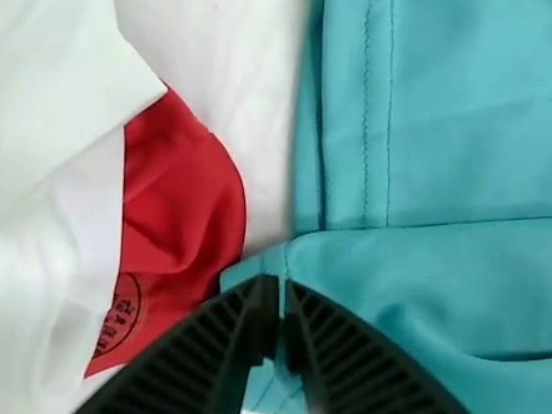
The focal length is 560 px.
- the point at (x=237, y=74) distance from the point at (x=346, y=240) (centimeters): 6
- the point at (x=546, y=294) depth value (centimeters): 17
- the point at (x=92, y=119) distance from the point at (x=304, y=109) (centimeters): 6
